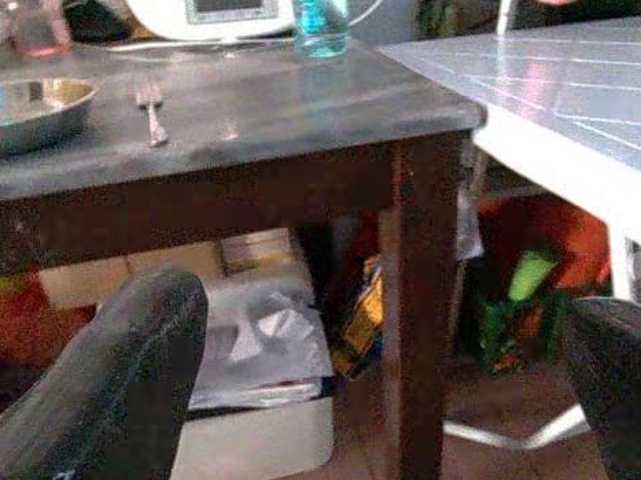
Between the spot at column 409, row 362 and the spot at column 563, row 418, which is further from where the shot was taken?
The spot at column 563, row 418.
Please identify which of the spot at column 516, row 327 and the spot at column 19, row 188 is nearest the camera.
The spot at column 19, row 188.
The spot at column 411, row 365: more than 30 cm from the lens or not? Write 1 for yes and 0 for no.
1
